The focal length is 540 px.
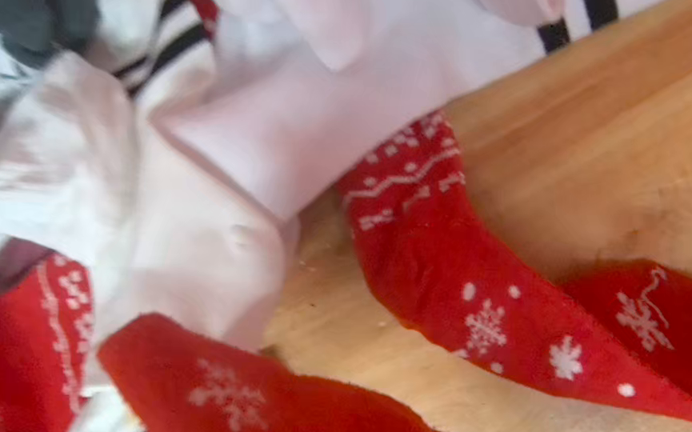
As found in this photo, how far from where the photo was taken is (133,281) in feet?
0.593

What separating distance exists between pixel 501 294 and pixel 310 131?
0.266 feet

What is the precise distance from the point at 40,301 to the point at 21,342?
2.1cm

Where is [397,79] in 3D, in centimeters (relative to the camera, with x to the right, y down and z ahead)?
(1.8, -4.4, 19.8)

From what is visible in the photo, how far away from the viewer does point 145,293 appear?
0.588ft

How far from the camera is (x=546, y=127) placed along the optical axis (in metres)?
0.217

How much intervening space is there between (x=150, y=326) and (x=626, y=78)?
0.647ft

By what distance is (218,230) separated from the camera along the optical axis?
185 millimetres

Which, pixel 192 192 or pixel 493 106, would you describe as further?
pixel 493 106

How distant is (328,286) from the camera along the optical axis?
0.225 m

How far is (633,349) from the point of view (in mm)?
175

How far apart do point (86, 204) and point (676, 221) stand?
0.713 feet

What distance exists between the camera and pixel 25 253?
232mm

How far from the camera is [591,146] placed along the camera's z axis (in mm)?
214

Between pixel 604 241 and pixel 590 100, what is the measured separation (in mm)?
51

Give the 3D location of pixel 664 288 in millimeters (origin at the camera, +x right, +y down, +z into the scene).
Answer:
(115, 25, 196)

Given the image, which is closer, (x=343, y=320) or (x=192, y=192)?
(x=192, y=192)

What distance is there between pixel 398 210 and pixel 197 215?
0.070 meters

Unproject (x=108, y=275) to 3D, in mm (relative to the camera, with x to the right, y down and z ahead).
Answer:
(-89, 22, 197)

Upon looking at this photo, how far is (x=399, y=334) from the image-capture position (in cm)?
22.1
